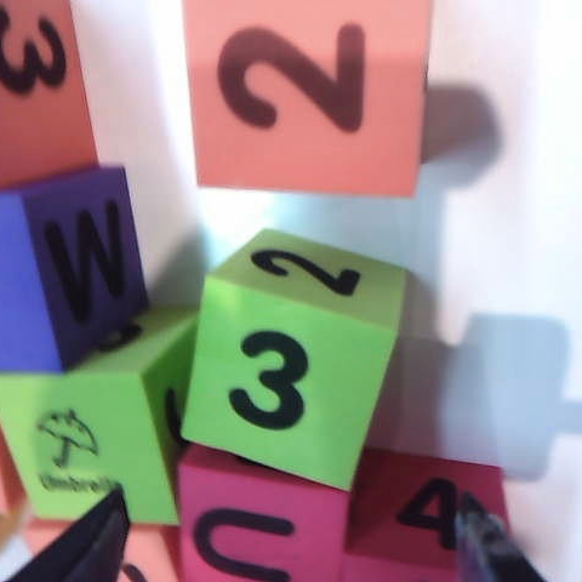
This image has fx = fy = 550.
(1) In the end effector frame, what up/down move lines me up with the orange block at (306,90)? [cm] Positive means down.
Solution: -6.0
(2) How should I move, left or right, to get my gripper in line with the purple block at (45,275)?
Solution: left
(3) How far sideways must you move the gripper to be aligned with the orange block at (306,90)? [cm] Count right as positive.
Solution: 0.1
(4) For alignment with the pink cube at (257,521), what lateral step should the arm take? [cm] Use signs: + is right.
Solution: -1.6
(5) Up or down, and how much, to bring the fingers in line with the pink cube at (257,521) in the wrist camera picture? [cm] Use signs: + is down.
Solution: 5.8
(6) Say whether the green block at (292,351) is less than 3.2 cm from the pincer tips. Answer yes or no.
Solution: no
